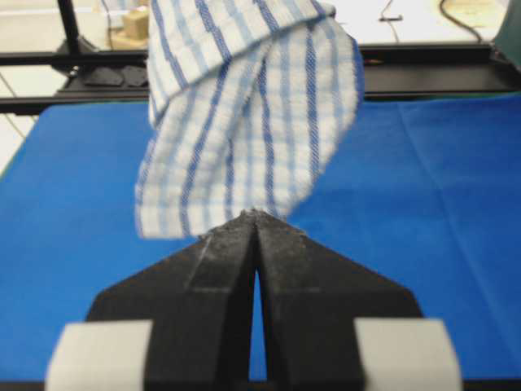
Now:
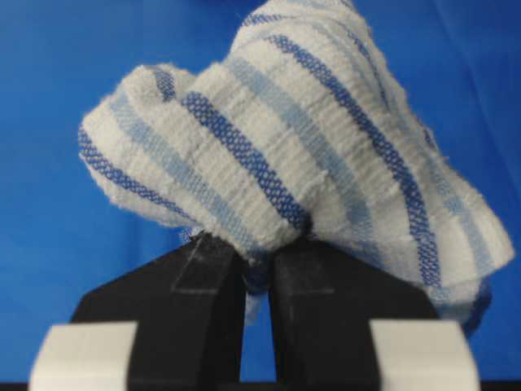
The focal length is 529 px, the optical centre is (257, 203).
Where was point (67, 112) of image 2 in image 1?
[127, 195]
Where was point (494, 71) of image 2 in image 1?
[462, 198]
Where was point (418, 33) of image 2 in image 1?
[405, 168]
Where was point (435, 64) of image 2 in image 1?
[417, 189]
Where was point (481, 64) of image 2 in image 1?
[453, 193]
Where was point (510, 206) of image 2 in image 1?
[471, 287]
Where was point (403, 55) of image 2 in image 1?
[392, 181]
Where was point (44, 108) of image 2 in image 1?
[109, 191]
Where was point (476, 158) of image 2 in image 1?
[446, 253]
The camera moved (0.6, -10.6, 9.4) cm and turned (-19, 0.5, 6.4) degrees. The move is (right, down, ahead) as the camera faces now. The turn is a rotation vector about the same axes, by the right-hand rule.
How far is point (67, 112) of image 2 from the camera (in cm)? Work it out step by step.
In image 1: (127, 195)
Lens distortion: small
Corrected for the turn = (127, 195) rotated by (19, -0.5, -6.4) degrees = (104, 28)
Disparity in y = 28 - 112 = -84 px
Pixels from centre = 28 - 203 = -175 px
Depth = (focal length * move down - pixels from centre * move ahead) / disparity = (529 * (-10.6) - (-175) * 9.4) / (-84) = (-5607.4 - (-1645)) / (-84) = -3962.4 / (-84) = 47.2 cm
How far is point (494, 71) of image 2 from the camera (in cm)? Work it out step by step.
In image 1: (462, 198)
Lens distortion: small
Corrected for the turn = (462, 198) rotated by (19, -0.5, -6.4) degrees = (458, -9)
Disparity in y = -9 - 71 = -80 px
Pixels from centre = -9 - 203 = -212 px
Depth = (focal length * move down - pixels from centre * move ahead) / disparity = (529 * (-10.6) - (-212) * 9.4) / (-80) = (-5607.4 - (-1992.8)) / (-80) = -3614.6 / (-80) = 45.2 cm
